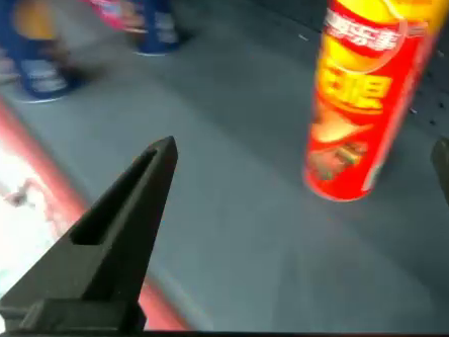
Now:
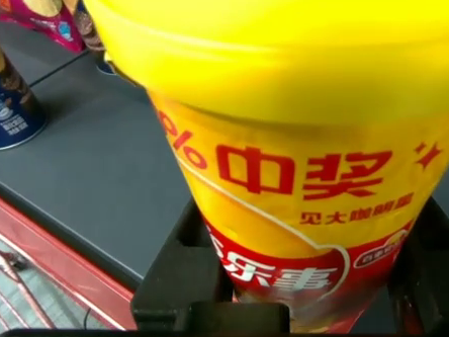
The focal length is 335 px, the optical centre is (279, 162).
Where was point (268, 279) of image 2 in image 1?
moved
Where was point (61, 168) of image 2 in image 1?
[80, 125]
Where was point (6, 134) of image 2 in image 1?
[45, 90]
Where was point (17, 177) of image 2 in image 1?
[46, 127]
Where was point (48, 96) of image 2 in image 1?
[85, 64]
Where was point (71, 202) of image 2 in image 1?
[80, 155]
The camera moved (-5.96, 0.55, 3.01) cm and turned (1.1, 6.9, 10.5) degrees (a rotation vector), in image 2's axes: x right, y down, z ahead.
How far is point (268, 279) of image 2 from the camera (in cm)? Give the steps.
Match in image 1: it moved, so can't triangulate
Depth: about 7.4 cm
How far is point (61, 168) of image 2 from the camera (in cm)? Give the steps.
Match in image 1: (80, 125)
Lens distortion: small
Without the rotation = (80, 125) rotated by (-1.1, -6.9, -10.5) degrees = (18, 172)
Shift in x = 18 - 61 = -43 px
Pixels from centre = 18 - 279 = -261 px
Depth = (focal length * move right - pixels from centre * move ahead) / shift = (335 * (-5.96) - (-261) * 3.01) / (-43) = (-1996.6 - (-785.61)) / (-43) = -1210.99 / (-43) = 28.2 cm
